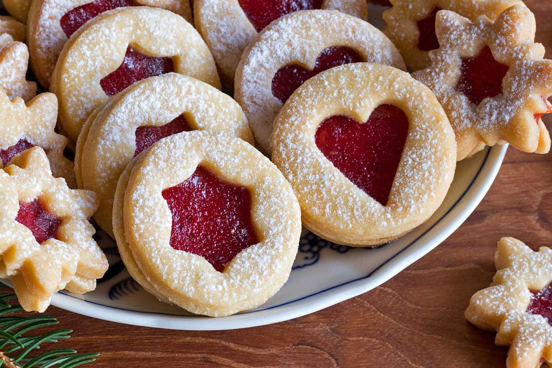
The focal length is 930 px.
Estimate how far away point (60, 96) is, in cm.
28.2
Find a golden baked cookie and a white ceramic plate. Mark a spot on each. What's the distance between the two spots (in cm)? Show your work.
Golden baked cookie: at (207, 222), depth ≈ 26.5 cm
White ceramic plate: at (307, 275), depth ≈ 28.3 cm
Offset across the image ≈ 3.3 cm
Depth offset = 28.3 − 26.5 = 1.8 cm
Straight-line distance = √(offset across the image² + depth offset²) = √(3.3² + 1.8²) = 3.8 cm
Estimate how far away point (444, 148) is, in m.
0.28
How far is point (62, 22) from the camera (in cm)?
29.5
